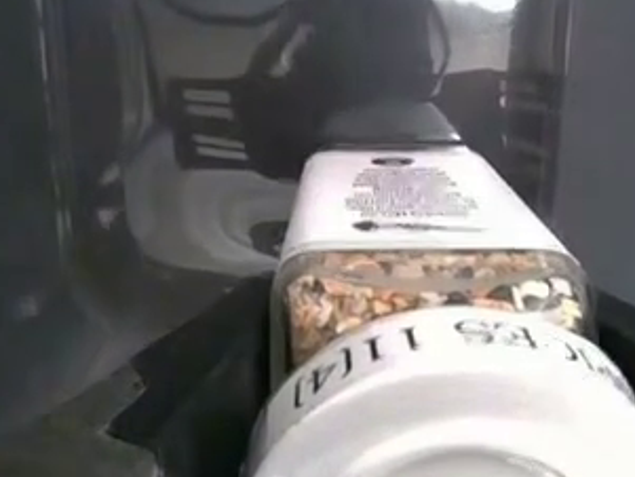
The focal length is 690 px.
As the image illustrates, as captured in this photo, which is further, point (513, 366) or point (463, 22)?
point (463, 22)

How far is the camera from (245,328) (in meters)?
0.089

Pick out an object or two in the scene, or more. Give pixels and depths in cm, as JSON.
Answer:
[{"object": "white-lidded jar", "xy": [435, 376], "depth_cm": 6.3}]

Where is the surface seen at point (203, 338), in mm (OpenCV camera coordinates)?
(-14, 12, 84)

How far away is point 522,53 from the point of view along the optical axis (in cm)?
16.0

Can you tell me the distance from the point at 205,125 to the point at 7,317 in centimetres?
7.8

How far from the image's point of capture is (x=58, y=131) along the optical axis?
17.0 cm

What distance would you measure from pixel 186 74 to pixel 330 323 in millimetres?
101

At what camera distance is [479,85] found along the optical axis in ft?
0.533

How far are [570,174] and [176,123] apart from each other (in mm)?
100

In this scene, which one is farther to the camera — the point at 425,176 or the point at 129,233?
the point at 129,233

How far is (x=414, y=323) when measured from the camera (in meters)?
0.071

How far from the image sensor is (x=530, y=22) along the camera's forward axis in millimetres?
157

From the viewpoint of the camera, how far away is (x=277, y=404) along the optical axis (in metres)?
0.070

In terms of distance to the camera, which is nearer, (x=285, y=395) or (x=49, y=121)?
(x=285, y=395)

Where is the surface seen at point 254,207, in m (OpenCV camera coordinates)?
(-0.015, -0.008, 0.170)

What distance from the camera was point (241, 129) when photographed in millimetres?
165
